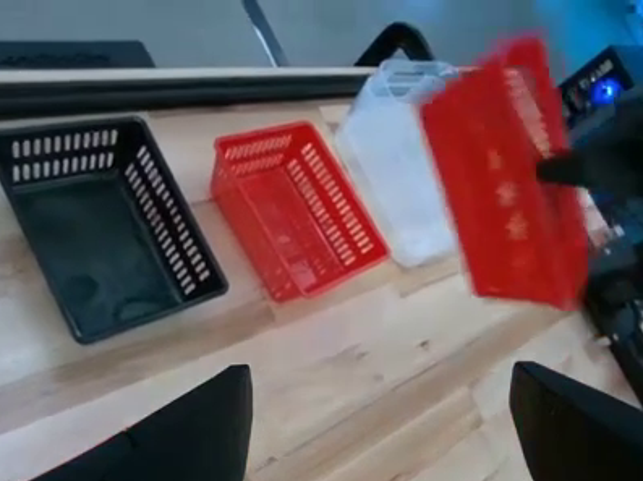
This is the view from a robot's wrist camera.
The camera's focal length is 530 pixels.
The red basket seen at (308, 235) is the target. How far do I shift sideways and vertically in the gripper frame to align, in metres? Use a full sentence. It's 0.037 metres to the left and 0.064 metres down in the gripper's frame.
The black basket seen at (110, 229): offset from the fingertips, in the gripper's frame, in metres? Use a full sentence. Shift 0.188 metres to the left, 0.035 metres down and 0.310 metres forward.
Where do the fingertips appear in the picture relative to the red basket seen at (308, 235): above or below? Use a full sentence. In the picture, the fingertips are below the red basket seen at (308, 235).
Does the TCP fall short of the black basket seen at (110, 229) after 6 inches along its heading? Yes.
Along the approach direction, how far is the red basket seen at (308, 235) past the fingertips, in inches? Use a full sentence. Moving straight along its axis, the tool tip reaches the level of the red basket seen at (308, 235) after 16.2 inches.
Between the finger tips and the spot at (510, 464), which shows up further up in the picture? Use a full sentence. The finger tips are further up in the picture.
